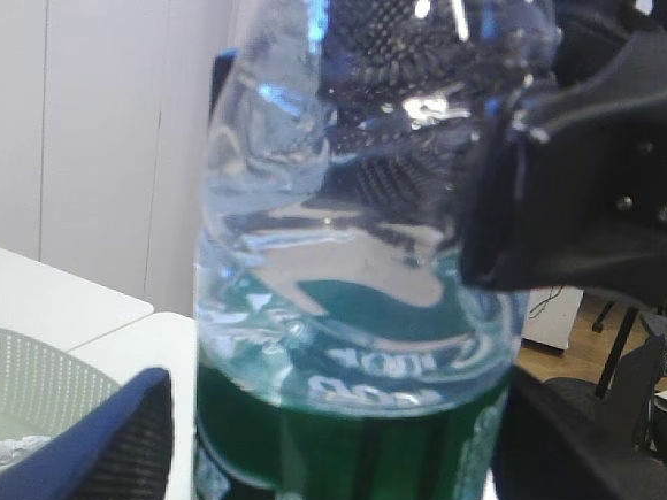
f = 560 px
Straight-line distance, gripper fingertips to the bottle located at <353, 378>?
Around 36 mm.

